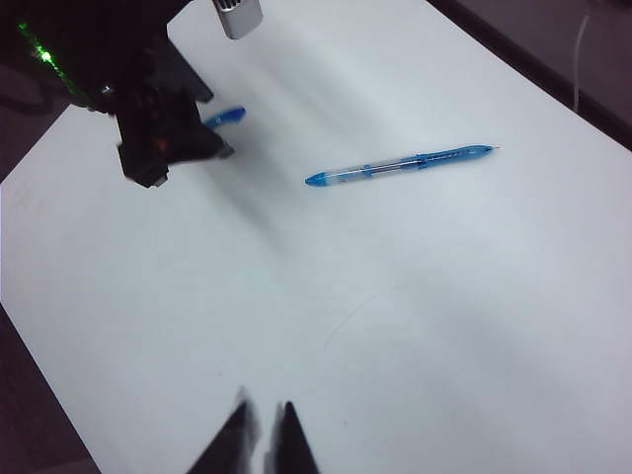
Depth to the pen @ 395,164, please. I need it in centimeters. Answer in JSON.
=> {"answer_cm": 33.9}
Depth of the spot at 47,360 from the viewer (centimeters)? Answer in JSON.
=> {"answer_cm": 39.0}
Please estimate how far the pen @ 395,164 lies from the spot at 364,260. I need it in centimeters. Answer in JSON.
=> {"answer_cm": 7.6}
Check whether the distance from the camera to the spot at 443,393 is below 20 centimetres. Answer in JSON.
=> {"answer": false}
